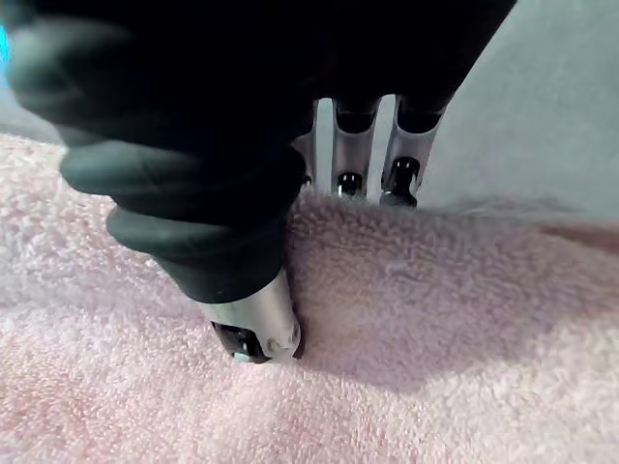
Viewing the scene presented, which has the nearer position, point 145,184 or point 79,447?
point 145,184

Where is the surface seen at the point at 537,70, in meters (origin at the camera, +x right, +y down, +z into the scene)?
(0.103, -0.075, 0.126)

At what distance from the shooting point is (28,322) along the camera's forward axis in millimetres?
113

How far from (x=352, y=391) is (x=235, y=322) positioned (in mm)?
68

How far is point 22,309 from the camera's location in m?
0.112

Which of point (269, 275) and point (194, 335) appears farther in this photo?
point (194, 335)

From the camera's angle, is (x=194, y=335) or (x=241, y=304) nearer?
(x=241, y=304)

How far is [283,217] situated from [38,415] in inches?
5.25

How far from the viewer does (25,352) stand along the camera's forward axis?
11.2 centimetres

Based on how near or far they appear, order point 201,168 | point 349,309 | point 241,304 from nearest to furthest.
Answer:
point 201,168, point 241,304, point 349,309

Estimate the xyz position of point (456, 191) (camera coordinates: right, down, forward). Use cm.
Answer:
(7.0, -2.3, 13.2)

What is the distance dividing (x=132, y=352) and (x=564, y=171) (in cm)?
20.3

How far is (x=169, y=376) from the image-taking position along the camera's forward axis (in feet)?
0.384

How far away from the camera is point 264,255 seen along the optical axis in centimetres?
6.8

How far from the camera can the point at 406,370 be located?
111 millimetres

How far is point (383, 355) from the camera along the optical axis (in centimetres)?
10.9

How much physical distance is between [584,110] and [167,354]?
0.684ft

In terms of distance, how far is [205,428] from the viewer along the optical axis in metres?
0.118

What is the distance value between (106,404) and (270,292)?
0.322 feet

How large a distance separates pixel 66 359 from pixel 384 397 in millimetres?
128

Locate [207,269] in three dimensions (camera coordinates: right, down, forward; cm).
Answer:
(-2.1, 0.6, 6.4)

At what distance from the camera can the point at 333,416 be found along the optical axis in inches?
4.48

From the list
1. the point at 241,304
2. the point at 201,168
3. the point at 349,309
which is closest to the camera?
the point at 201,168
